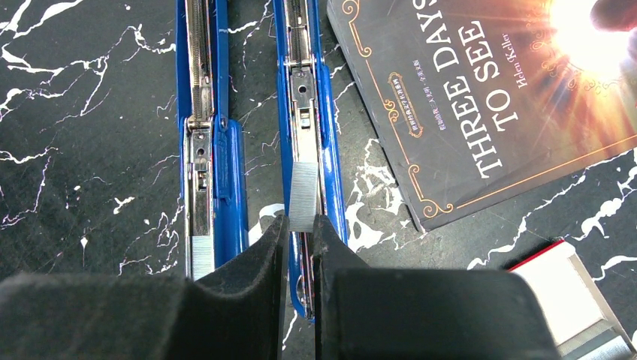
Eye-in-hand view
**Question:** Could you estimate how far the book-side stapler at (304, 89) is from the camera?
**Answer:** 17.2 centimetres

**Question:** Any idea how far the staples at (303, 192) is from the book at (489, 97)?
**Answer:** 12.3 centimetres

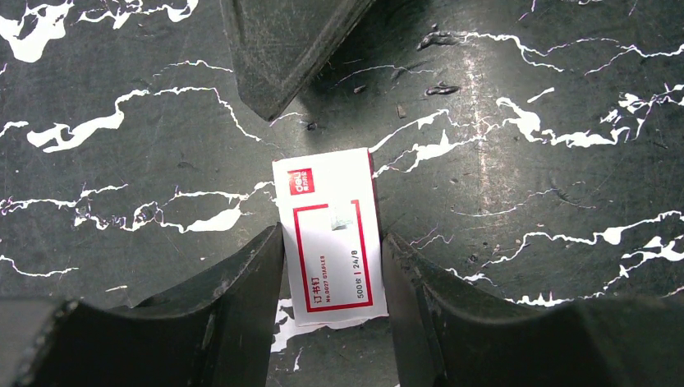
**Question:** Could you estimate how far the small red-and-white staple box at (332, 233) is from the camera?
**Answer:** 14.3 centimetres

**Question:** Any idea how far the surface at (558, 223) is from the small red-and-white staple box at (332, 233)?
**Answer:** 9.3 centimetres

